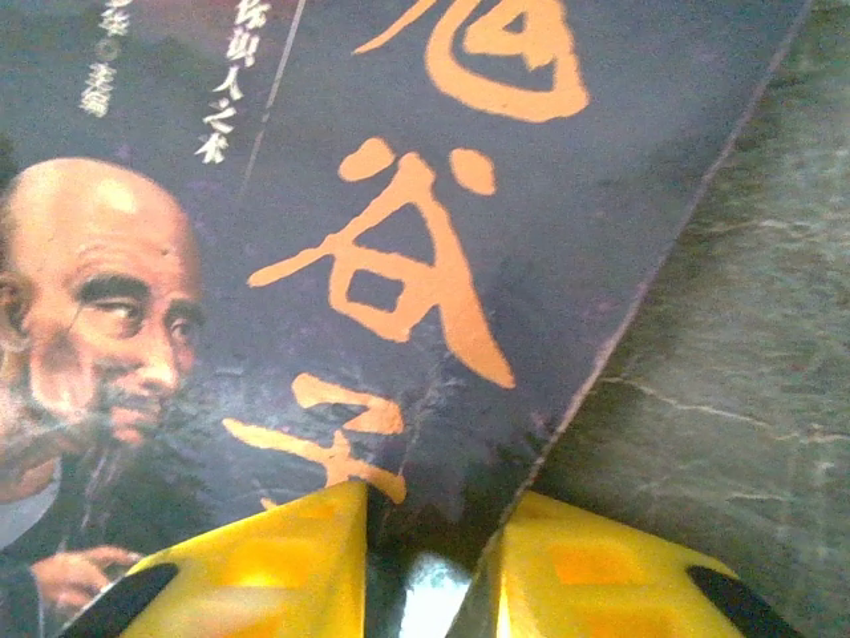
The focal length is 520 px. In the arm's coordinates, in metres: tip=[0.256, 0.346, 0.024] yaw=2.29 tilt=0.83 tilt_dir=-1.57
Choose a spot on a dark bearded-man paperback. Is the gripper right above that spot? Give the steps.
Dark bearded-man paperback: at (323, 242)
Spot straight below the gripper: (432, 510)
Error right in the image ≈ -0.012 m
Error up in the image ≈ 0.048 m
Image right, in the arm's axes = (cos(yaw), sin(yaw)) = (cos(2.29), sin(2.29)) = (-0.659, 0.752)
Image up, in the arm's axes = (-sin(yaw), cos(yaw)) = (-0.752, -0.659)
Move = error right × image right + error up × image up = -0.012 × (-0.659, 0.752) + 0.048 × (-0.752, -0.659) = (-0.028, -0.041) m
Target = tip + move = (0.256, 0.346) + (-0.028, -0.041) = (0.228, 0.305) m
Length of the move = √((-0.028)² + (-0.041)²) = 0.050 m
Lined up (within 0.02 m)? 0.050 ≥ 0.02, so no
